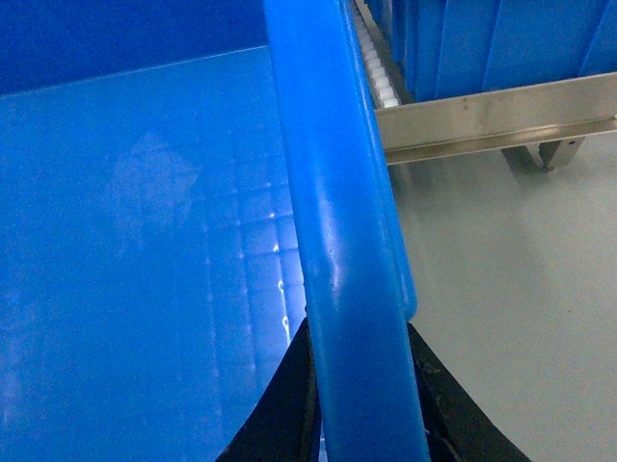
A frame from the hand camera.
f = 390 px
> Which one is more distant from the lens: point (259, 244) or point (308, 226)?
Point (259, 244).
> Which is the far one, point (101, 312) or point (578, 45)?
Point (578, 45).
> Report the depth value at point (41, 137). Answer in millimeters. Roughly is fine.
268 millimetres.
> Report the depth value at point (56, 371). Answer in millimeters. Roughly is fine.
224 millimetres.
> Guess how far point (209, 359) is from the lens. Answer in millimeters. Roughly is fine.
217 millimetres.
